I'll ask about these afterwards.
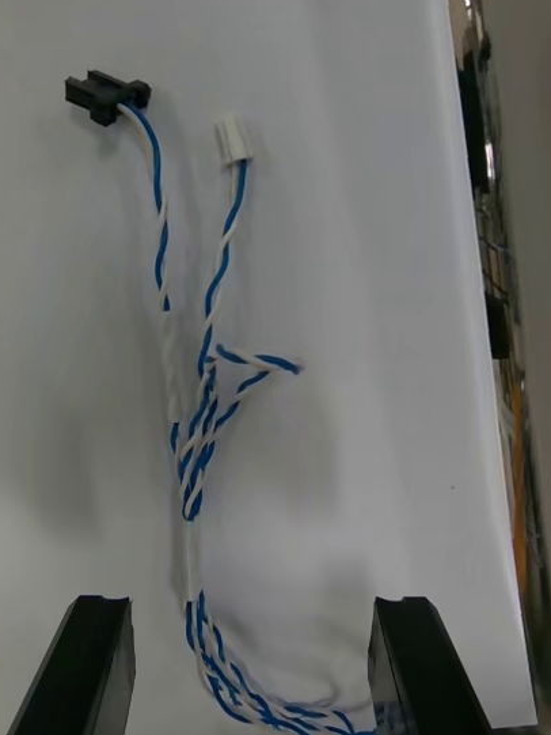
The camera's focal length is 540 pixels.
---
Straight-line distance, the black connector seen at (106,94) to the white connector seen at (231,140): 2 cm.
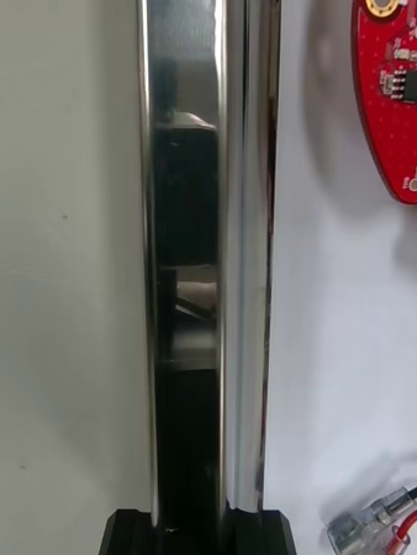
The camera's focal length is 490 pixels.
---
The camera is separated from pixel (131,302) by 10 cm.
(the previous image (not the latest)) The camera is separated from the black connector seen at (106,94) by 9 cm.
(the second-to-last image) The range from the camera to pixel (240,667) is 14 cm.
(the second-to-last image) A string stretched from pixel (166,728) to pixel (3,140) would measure 15 cm.
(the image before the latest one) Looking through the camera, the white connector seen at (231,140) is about 10 cm away.
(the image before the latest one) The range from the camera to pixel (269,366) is 11 cm.
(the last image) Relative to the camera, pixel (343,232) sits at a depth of 10 cm.
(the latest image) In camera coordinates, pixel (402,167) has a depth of 9 cm.
